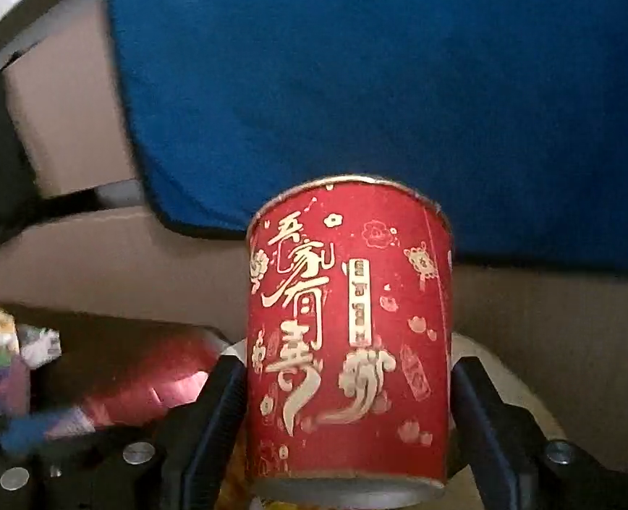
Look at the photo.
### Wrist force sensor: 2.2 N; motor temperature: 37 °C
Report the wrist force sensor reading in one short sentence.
The wrist force sensor reads 2.2 N.

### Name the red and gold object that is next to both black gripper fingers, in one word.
Can

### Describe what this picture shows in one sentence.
A red can with gold Chinese writing and decorations sits between two black gripper fingers, with a blue cloth behind it and a blurry shiny red object to the left.

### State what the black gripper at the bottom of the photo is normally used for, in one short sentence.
It is used for grasping and holding objects.

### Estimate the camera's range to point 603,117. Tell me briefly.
The distance from the camera to point 603,117 is 16.7 cm.

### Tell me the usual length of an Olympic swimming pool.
50 metres

